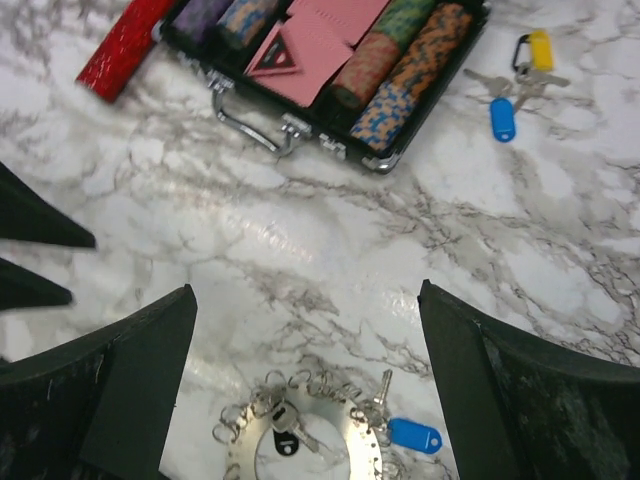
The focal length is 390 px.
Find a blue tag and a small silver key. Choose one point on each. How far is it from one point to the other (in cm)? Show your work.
Blue tag: pixel (412, 435), depth ≈ 34.2 cm
Small silver key: pixel (285, 420), depth ≈ 35.5 cm
Gap in the image plane ≈ 11.3 cm
Depth gap = 35.5 − 34.2 = 1.3 cm
Distance = √(gap in the image plane² + depth gap²) = √(11.3² + 1.3²) = 11.4 cm
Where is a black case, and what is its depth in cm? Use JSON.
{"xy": [325, 120], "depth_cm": 39.4}
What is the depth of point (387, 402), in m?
0.354
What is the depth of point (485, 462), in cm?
9.3
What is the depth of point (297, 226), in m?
0.396
